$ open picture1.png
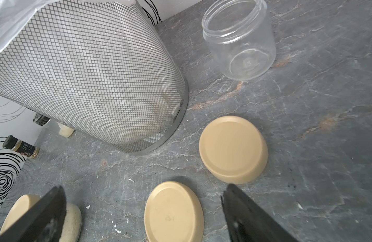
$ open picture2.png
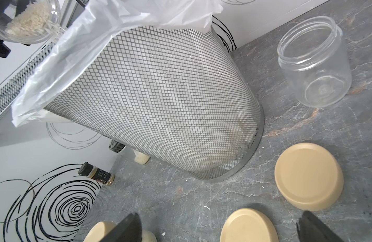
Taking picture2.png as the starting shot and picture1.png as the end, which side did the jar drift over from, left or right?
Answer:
right
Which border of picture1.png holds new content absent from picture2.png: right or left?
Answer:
right
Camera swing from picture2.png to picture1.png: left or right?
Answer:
right
